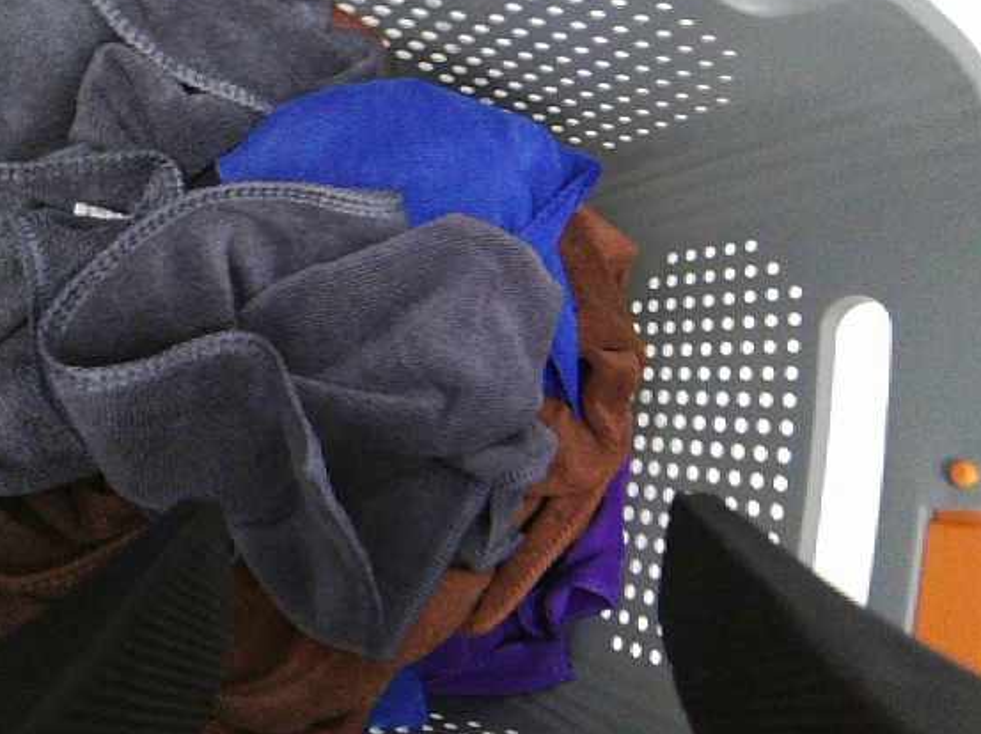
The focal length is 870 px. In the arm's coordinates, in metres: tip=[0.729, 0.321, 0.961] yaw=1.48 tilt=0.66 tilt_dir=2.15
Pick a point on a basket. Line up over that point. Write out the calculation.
Basket: at (799, 139)
Going straight down, the gripper lands at: (181, 459)
Error right in the picture: about 0.216 m
Error up in the picture: about 0.109 m
Picture right, in the arm's axes = (cos(yaw), sin(yaw)) = (cos(1.48), sin(1.48)) = (0.091, 0.996)
Picture up, in the arm's axes = (-sin(yaw), cos(yaw)) = (-0.996, 0.091)
Move = error right * picture right + error up * picture up = 0.216 * (0.091, 0.996) + 0.109 * (-0.996, 0.091) = (-0.089, 0.225) m
Target = tip + move = (0.729, 0.321) + (-0.089, 0.225) = (0.640, 0.546) m
Length of the move = sqrt((-0.089)^2 + 0.225^2) = 0.242 m
Lined up to begin with (within 0.02 m)? 0.242 >= 0.02, so no
